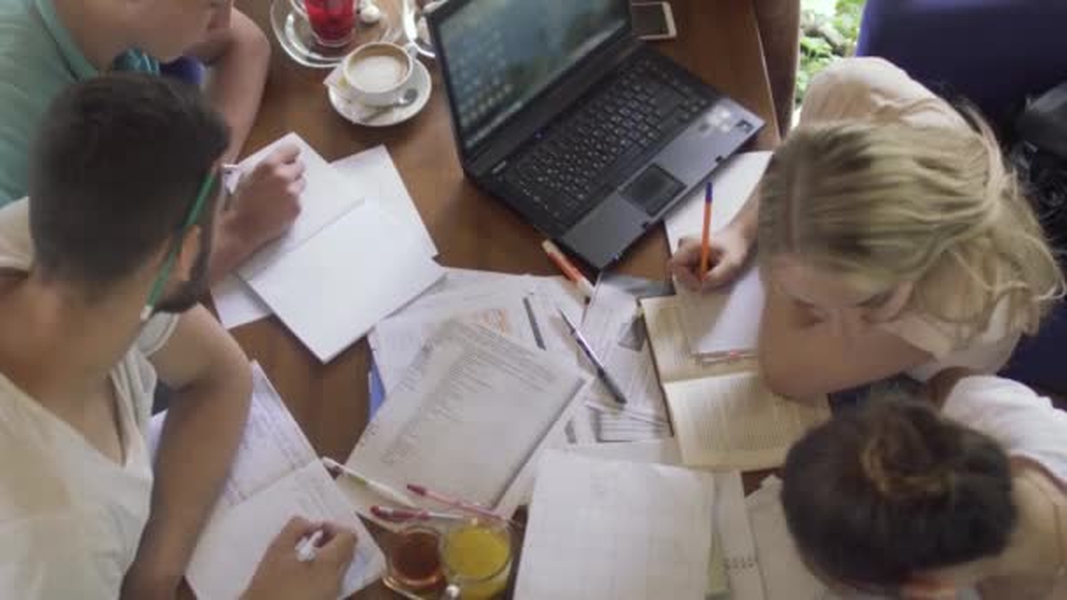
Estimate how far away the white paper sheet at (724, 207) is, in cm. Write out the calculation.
Endpoints: (667, 242), (771, 154)
True size ≈ 18.4 cm
Apparent size = √((771 − 667)² + (242 − 154)²) = 136 px
Focal length ≈ 990 px
Distance from the camera = focal length × true size / apparent size = 990 × 18.4 / 136 = 133.9 cm
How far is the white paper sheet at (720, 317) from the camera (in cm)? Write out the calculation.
Endpoints: (749, 267), (749, 354)
True size ≈ 10.8 cm
Apparent size = 354 − 267 = 87 px
Distance from the camera = focal length × true size / apparent size = 990 × 10.8 / 87 = 122.9 cm
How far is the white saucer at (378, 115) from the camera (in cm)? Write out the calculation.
Endpoints: (328, 99), (432, 89)
True size ≈ 14.8 cm
Apparent size = √((432 − 328)² + (99 − 89)²) = 104 px
Distance from the camera = focal length × true size / apparent size = 990 × 14.8 / 104 = 140.9 cm
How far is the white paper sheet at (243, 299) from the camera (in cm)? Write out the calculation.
Endpoints: (226, 277), (259, 320)
True size ≈ 6.8 cm
Apparent size = √((259 − 226)² + (320 − 277)²) = 54 px
Distance from the camera = focal length × true size / apparent size = 990 × 6.8 / 54 = 124.7 cm
